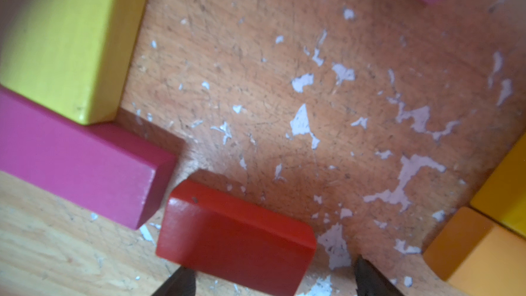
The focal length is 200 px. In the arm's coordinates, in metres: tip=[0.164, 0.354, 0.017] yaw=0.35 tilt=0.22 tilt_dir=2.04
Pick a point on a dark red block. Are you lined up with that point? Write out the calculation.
Dark red block: pixel (238, 237)
Spot straight below the gripper: (276, 272)
Gap right in the picture ~ -0.014 m
Gap up in the picture ~ 0.024 m
Picture right, in the arm's axes = (cos(yaw), sin(yaw)) = (cos(0.35), sin(0.35)) = (0.939, 0.343)
Picture up, in the arm's axes = (-sin(yaw), cos(yaw)) = (-0.343, 0.939)
Move = gap right * picture right + gap up * picture up = -0.014 * (0.939, 0.343) + 0.024 * (-0.343, 0.939) = (-0.021, 0.018) m
Goal = tip + move = (0.164, 0.354) + (-0.021, 0.018) = (0.143, 0.372) m
Distance to move = sqrt((-0.021)**2 + 0.018**2) = 0.028 m
Lined up (within 0.02 m)? 0.028 >= 0.02, so no
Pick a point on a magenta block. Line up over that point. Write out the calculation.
Magenta block: pixel (81, 163)
Spot straight below the gripper: (276, 272)
Gap right in the picture ~ -0.070 m
Gap up in the picture ~ 0.053 m
Picture right, in the arm's axes = (cos(yaw), sin(yaw)) = (cos(0.35), sin(0.35)) = (0.939, 0.343)
Picture up, in the arm's axes = (-sin(yaw), cos(yaw)) = (-0.343, 0.939)
Move = gap right * picture right + gap up * picture up = -0.070 * (0.939, 0.343) + 0.053 * (-0.343, 0.939) = (-0.084, 0.026) m
Goal = tip + move = (0.164, 0.354) + (-0.084, 0.026) = (0.080, 0.380) m
Distance to move = sqrt((-0.084)**2 + 0.026**2) = 0.088 m
Lined up before moving (within 0.02 m)? 0.088 >= 0.02, so no
